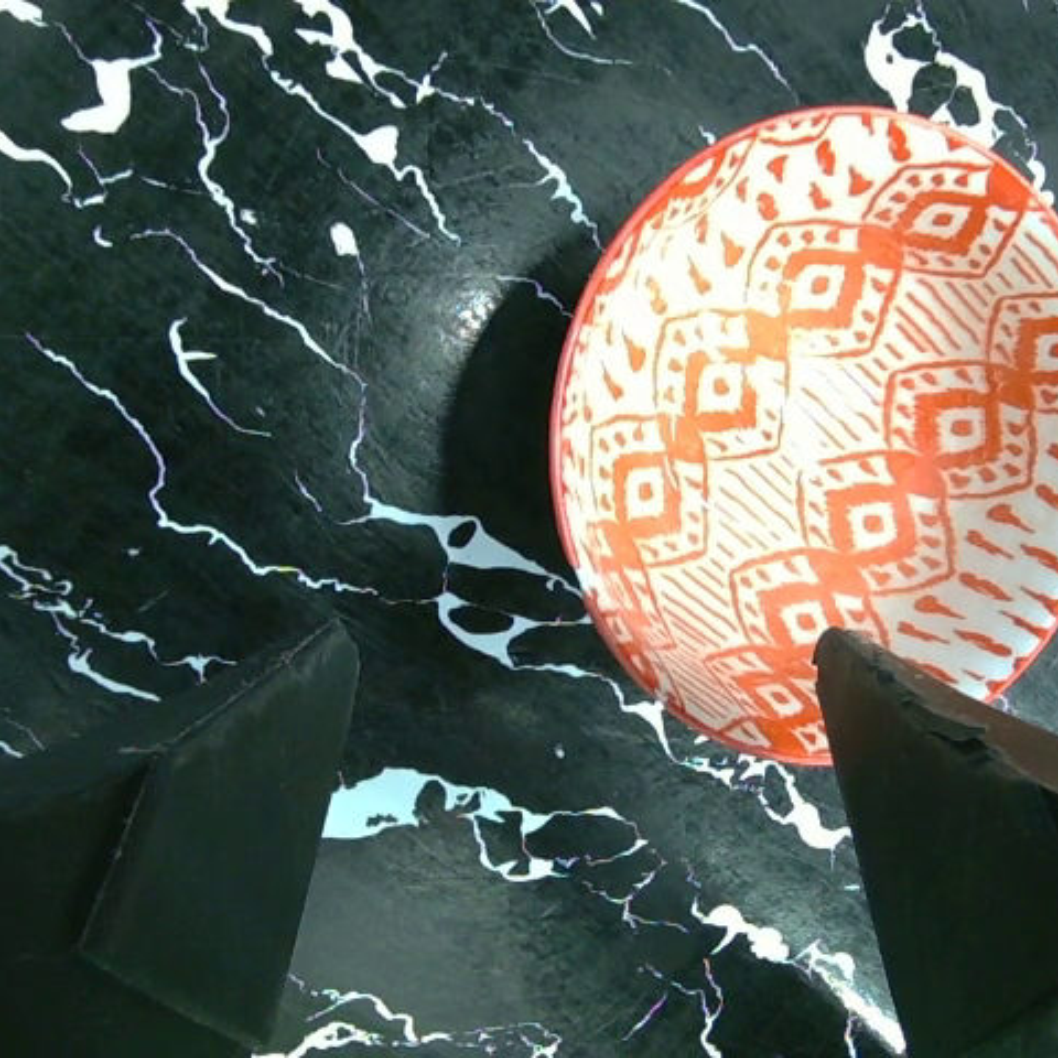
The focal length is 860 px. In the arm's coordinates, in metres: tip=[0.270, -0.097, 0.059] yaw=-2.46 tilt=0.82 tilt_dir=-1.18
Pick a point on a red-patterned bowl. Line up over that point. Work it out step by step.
Red-patterned bowl: pixel (840, 430)
Where the gripper would land: (589, 648)
Offset right in the image ≈ 0.073 m
Offset up in the image ≈ 0.040 m
Image right, in the arm's axes = (cos(yaw), sin(yaw)) = (cos(-2.46), sin(-2.46)) = (-0.777, -0.630)
Image up, in the arm's axes = (-sin(yaw), cos(yaw)) = (0.630, -0.777)
Move = offset right × image right + offset up × image up = 0.073 × (-0.777, -0.630) + 0.040 × (0.630, -0.777) = (-0.032, -0.077) m
Target = tip + move = (0.270, -0.097) + (-0.032, -0.077) = (0.238, -0.174) m
Length of the move = √((-0.032)² + (-0.077)²) = 0.083 m
Lined up before the move (within 0.02 m)? 0.083 ≥ 0.02, so no
